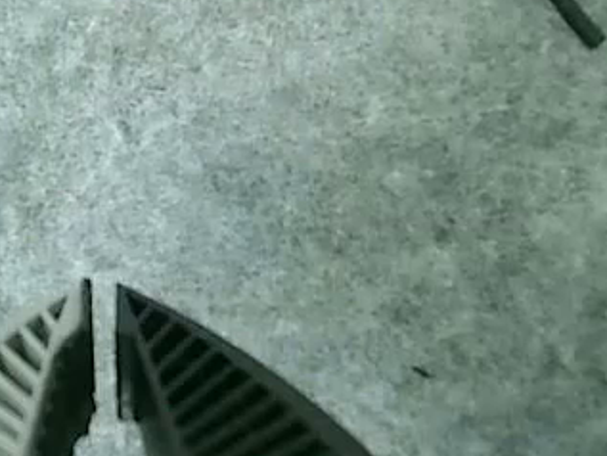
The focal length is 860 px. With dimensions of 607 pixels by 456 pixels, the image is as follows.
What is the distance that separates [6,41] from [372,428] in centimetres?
11.2

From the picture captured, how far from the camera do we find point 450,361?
17.2 cm

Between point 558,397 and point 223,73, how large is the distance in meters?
0.090

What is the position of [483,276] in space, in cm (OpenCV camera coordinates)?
(3.4, 0.9, 17.3)

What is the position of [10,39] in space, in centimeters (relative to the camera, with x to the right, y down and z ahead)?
(-6.5, -4.2, 18.4)

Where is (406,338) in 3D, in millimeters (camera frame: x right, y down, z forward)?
(20, 21, 173)

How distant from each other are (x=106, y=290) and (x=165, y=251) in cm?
1.5

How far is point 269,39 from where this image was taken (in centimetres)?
18.1

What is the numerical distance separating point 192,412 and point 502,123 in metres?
0.105

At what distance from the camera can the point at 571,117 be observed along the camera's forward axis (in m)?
0.176

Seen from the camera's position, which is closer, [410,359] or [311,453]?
[311,453]

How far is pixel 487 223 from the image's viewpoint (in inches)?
6.87

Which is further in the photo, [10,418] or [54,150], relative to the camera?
[54,150]

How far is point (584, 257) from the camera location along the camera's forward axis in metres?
0.173

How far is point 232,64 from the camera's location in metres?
0.181

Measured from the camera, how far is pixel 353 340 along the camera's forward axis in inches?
6.81

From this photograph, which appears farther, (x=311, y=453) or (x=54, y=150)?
(x=54, y=150)

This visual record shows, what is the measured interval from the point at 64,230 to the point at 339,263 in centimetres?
5.8

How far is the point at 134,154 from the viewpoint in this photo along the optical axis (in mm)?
179

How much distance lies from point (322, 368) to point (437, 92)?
0.060 m

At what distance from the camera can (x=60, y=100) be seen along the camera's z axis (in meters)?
0.182
